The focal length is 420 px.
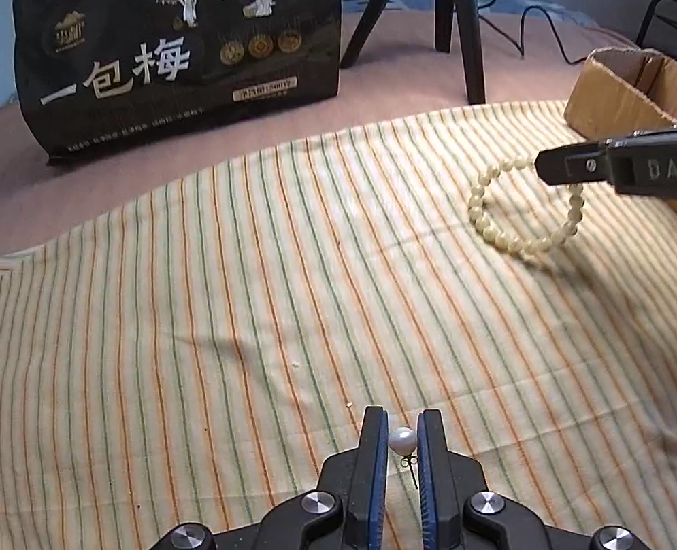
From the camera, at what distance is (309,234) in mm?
207

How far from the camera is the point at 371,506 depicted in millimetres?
74

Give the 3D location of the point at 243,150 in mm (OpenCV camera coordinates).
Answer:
(-63, -80, 259)

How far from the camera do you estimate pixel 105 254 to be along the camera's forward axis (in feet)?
0.667

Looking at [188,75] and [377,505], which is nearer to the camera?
[377,505]

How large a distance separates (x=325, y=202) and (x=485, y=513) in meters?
0.179

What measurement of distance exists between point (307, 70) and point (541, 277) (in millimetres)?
212

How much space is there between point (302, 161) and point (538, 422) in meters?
0.188

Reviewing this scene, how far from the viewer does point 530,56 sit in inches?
14.84

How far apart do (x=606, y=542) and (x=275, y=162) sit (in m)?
0.238

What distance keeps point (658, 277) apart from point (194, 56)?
1.044 ft

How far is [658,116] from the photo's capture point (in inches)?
7.57

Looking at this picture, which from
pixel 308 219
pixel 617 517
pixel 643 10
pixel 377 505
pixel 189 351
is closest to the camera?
pixel 377 505

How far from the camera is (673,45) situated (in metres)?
1.487

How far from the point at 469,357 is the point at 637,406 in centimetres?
8.2

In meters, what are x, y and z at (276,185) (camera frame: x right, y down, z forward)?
(-0.035, -0.050, 0.230)

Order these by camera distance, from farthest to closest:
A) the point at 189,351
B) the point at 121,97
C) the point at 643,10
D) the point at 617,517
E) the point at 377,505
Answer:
the point at 643,10, the point at 121,97, the point at 189,351, the point at 617,517, the point at 377,505

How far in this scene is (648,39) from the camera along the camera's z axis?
4.853 ft

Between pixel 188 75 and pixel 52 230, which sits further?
pixel 188 75

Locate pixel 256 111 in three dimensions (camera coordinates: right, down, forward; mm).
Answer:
(-62, -119, 287)

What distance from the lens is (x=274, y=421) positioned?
0.150 m

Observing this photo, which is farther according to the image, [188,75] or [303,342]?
[188,75]

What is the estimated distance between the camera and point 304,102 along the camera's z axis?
0.297 metres
